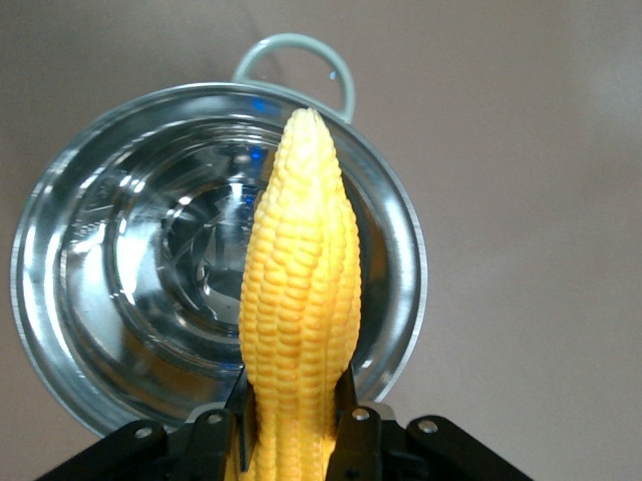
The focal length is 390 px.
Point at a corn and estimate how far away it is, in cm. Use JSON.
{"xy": [299, 320], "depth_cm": 12.7}
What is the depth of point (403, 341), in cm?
22.0
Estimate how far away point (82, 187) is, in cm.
21.4
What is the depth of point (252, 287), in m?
0.129
